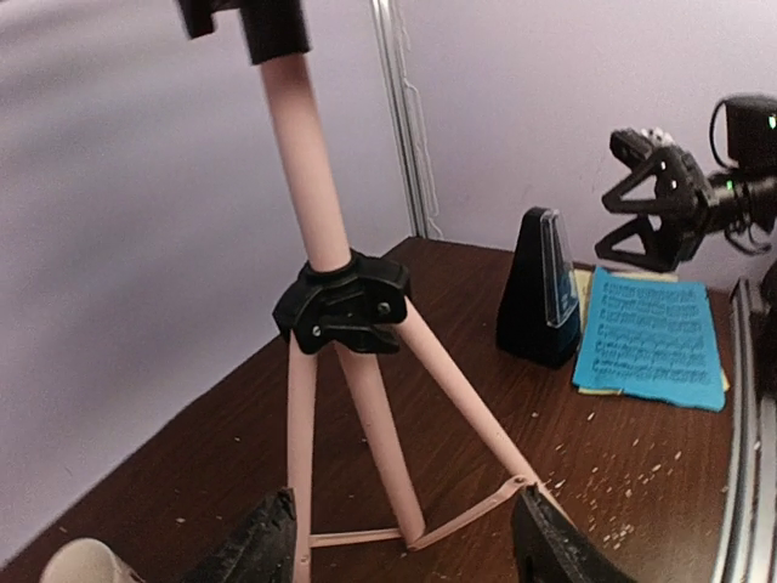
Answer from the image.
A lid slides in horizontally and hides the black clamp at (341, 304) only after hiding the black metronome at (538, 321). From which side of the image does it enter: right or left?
right
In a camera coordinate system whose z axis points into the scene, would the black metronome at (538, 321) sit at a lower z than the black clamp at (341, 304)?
no
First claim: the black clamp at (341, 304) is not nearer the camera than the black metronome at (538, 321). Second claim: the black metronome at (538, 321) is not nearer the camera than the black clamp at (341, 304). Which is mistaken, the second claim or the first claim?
the first claim
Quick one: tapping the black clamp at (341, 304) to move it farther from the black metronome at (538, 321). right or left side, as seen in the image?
right
